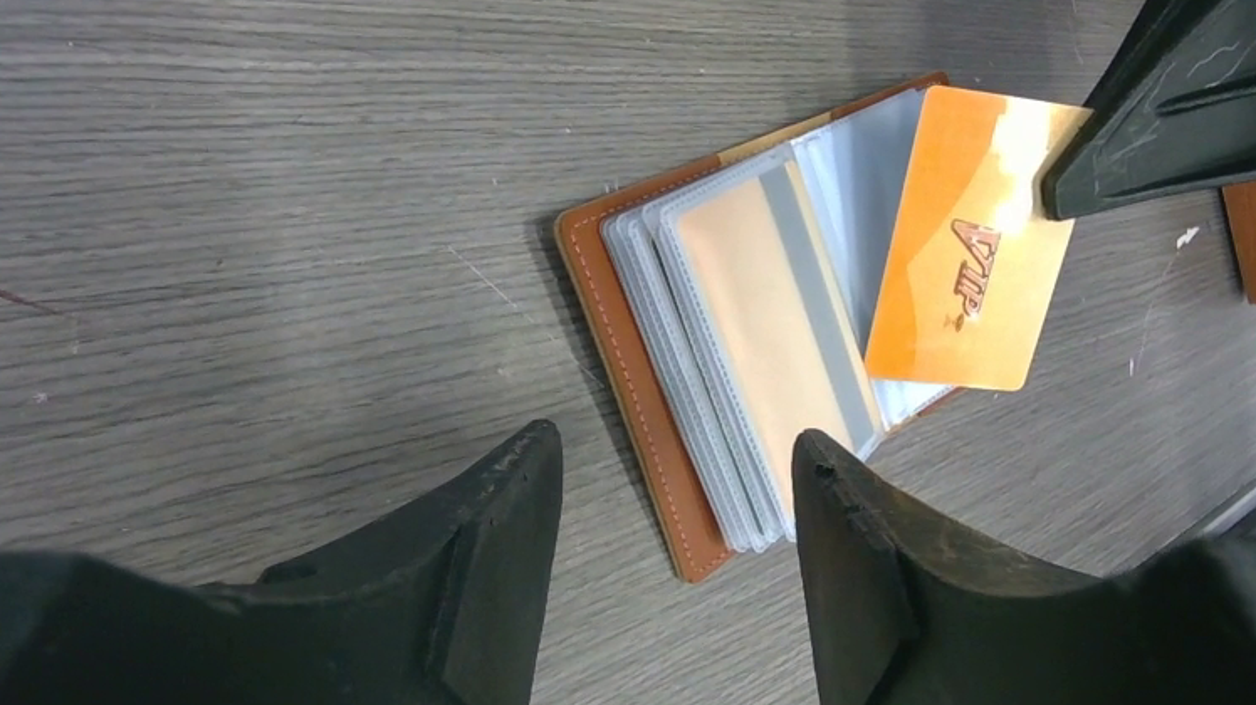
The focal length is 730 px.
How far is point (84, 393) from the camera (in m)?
0.125
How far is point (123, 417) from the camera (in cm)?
12.8
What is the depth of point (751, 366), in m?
0.184
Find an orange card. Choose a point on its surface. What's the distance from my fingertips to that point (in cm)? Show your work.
Where the fingertips would meet: pixel (674, 445), depth ≈ 14.9 cm
Orange card: pixel (976, 245), depth ≈ 20.5 cm
Ahead = object depth − fingertip depth = 20.5 − 14.9 = 5.6 cm
Right of the fingertips ≈ 8.5 cm
Down from the fingertips ≈ -5.0 cm
Straight-line distance = √(ahead² + right² + down²) = √(5.6² + 8.5² + (-5.0)²) = 11.3 cm
